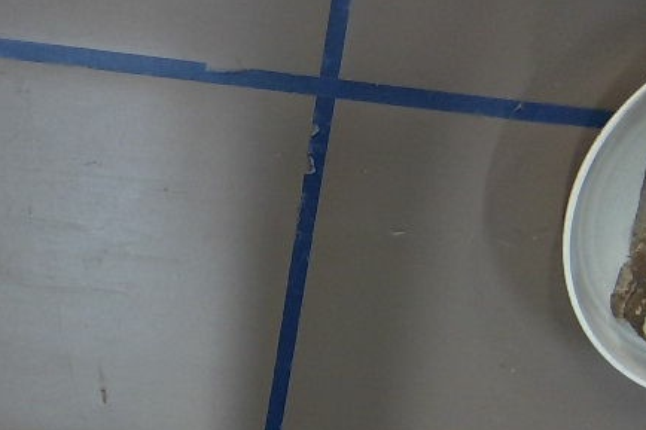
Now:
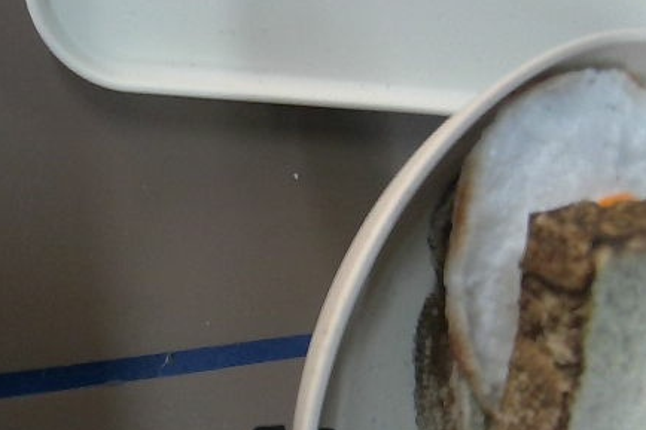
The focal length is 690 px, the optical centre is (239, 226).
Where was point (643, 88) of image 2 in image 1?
out of view
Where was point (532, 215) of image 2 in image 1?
out of view
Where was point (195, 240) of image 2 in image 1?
[564, 16]
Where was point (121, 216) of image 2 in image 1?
out of view
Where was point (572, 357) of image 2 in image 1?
out of view
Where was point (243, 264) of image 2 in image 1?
[594, 43]
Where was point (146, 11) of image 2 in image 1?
out of view
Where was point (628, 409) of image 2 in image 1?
out of view
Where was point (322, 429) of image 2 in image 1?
on the gripper
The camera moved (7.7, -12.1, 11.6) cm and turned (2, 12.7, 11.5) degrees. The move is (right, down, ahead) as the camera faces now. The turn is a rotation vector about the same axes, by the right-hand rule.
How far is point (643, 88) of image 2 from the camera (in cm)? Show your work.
Same point in image 1: out of view, so can't triangulate
Depth ≈ 18.7 cm
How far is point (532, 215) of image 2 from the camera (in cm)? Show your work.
Same point in image 1: out of view, so can't triangulate
Depth ≈ 16.5 cm
